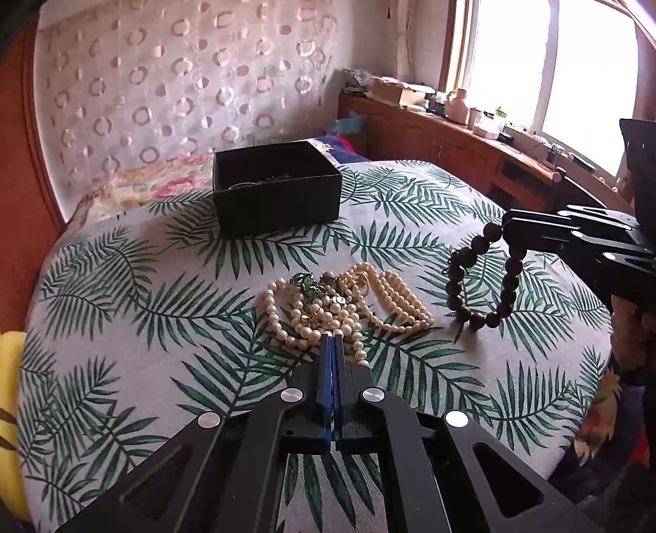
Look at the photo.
Between the wooden cabinet at column 461, row 134 and the open black box at column 275, row 190, the lens is nearest to the open black box.
From the palm-leaf bedspread at column 116, row 285 to the wooden cabinet at column 461, row 134 it is 1.526 m.
A string stretched from point column 157, row 208 to the open black box at column 275, row 190 would measure 0.196 m.
The camera's distance to point column 451, row 160 comes out to 1.293 m.
From where the picture was taken, the palm-leaf bedspread at column 116, row 285 is about 0.200 m away.
Seen from the camera, point column 452, row 208 lies at a depth of 0.344 m.
Measured point to point, point column 452, row 208 and point column 451, row 160 are 1.197 m apart.
